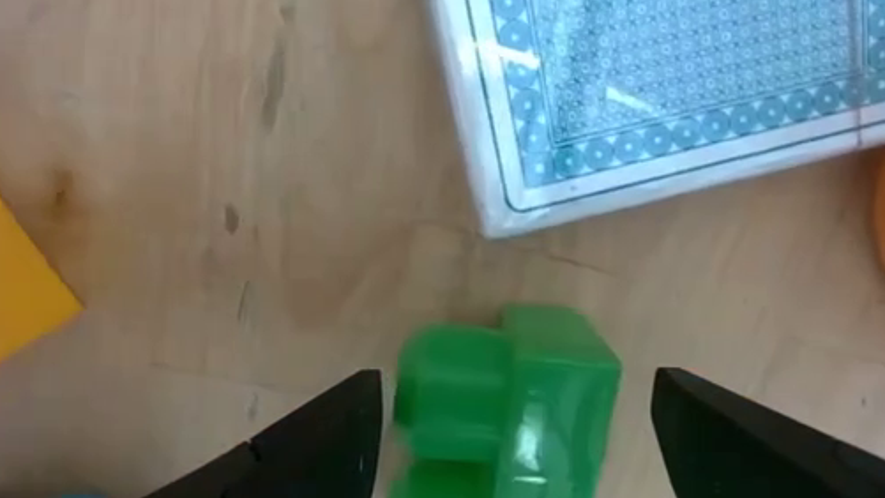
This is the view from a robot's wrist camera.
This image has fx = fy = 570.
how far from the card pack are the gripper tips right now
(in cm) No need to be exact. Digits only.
6
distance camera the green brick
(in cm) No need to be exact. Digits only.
10
